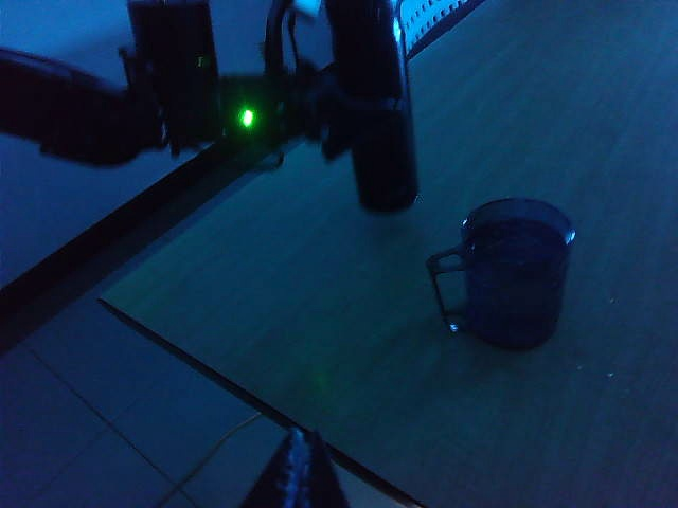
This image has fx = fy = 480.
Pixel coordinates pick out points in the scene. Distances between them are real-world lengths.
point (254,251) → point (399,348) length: 9 in
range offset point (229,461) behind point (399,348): 32 in
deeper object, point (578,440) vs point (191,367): point (191,367)
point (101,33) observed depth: 67 in
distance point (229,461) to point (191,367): 35 in
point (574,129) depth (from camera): 24 in
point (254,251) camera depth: 22 in
